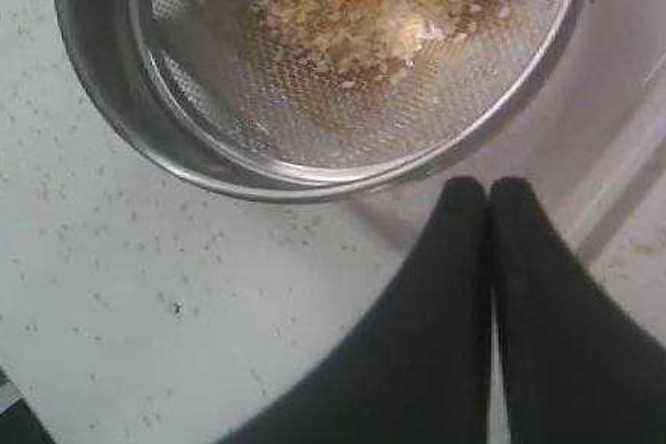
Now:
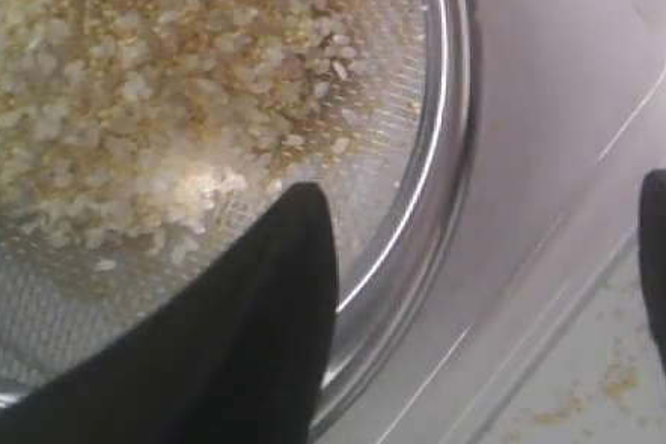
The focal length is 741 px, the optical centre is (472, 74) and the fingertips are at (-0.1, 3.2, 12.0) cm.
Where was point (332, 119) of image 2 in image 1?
out of view
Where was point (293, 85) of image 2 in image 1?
out of view
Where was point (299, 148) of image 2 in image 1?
[477, 14]
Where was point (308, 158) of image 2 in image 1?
[482, 21]
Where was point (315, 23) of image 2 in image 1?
out of view
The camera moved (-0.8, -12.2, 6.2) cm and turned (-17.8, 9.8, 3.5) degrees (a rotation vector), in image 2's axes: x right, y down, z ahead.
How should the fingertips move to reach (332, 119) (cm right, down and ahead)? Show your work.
In image 1: out of view, so can't triangulate
Depth ≈ 18.5 cm
Right of the camera = (x - centre x) · depth / focal length = (332 - 472) · 18.5 / 741 = -3.5 cm
Down from the camera = (y - centre y) · depth / focal length = (119 - 74) · 18.5 / 741 = 1.1 cm
Offset = (right, down, depth) - fingertips = (-3.5, 1.1, 18.5) - (-0.1, 3.2, 12.0) = (-3.4, -2.1, 6.5) cm
If I closed now, would that point be between the fingertips? no
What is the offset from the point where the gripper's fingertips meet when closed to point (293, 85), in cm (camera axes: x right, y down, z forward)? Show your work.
In image 1: out of view, so can't triangulate
Depth ≈ 18.4 cm
Right of the camera = (x - centre x) · depth / focal length = (293 - 472) · 18.4 / 741 = -4.4 cm
Down from the camera = (y - centre y) · depth / focal length = (85 - 74) · 18.4 / 741 = 0.3 cm
Offset = (right, down, depth) - fingertips = (-4.4, 0.3, 18.4) - (-0.1, 3.2, 12.0) = (-4.3, -2.9, 6.4) cm
If I closed now, would that point be between the fingertips? no
